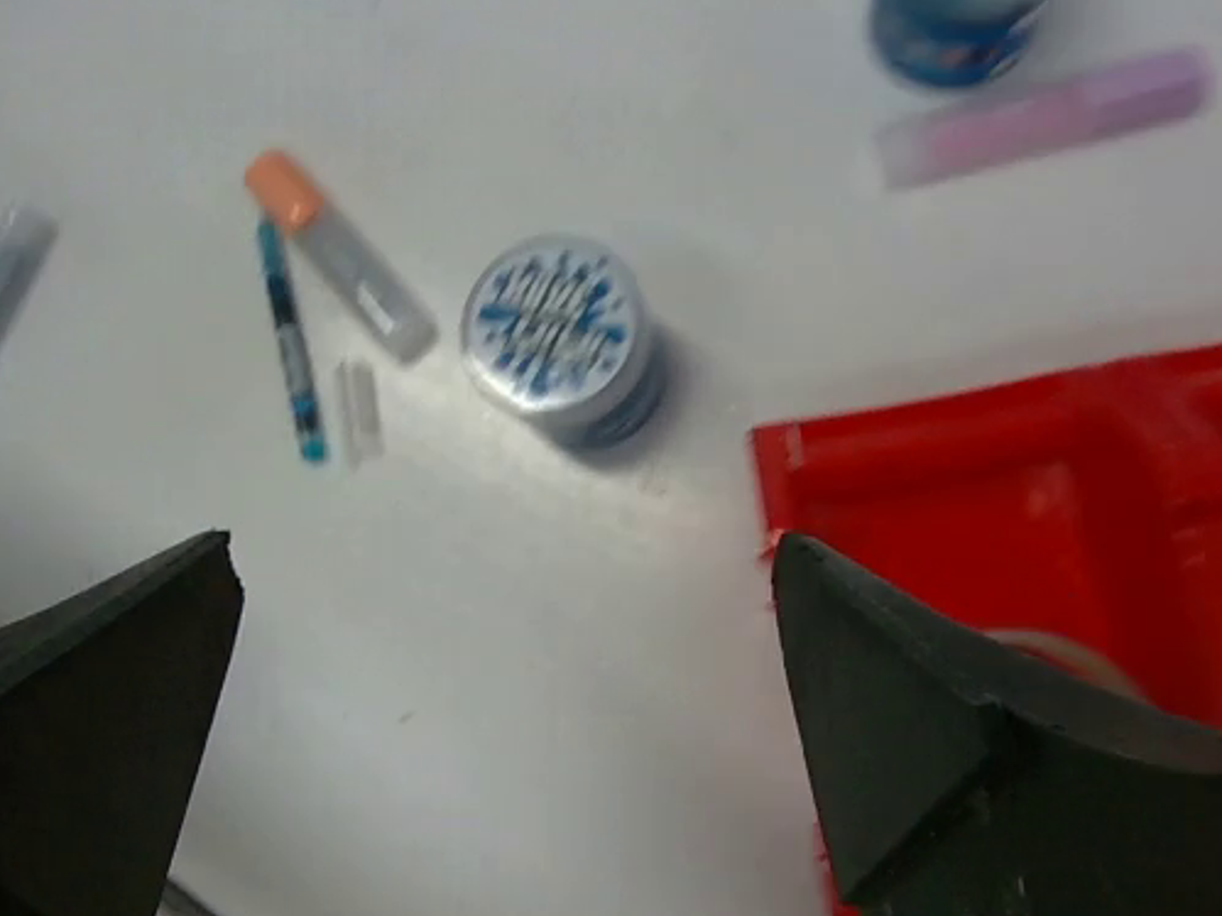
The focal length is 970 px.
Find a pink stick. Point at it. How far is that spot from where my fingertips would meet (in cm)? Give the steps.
Where the fingertips would meet: pixel (502, 557), depth: about 14.9 cm
Pink stick: pixel (1039, 118), depth: about 35.6 cm
Ahead = object depth - fingertip depth = 35.6 - 14.9 = 20.7 cm
Right of the fingertips: about 19.2 cm
Down from the fingertips: about -13.7 cm
Total distance = sqrt(ahead^2 + right^2 + down^2) = sqrt(20.7^2 + 19.2^2 + (-13.7)^2) = 31.4 cm
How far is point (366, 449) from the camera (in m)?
0.407
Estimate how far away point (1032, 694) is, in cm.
8.5
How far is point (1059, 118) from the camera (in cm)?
35.4
